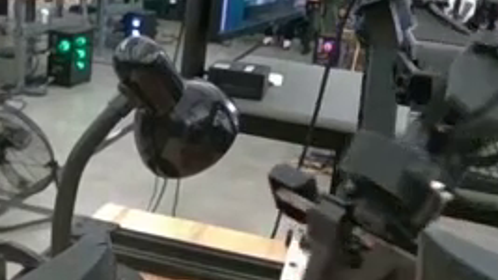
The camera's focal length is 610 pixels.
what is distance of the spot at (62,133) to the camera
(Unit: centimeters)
I'd estimate 382.1 centimeters.
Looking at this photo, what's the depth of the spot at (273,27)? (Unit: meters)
1.489 meters, roughly.
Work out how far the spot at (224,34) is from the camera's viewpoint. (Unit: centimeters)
Looks like 116.9 centimeters.
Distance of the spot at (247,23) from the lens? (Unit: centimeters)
Around 128.5 centimeters.
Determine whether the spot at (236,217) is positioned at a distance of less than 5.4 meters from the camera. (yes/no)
yes
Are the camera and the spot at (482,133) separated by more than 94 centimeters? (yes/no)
no
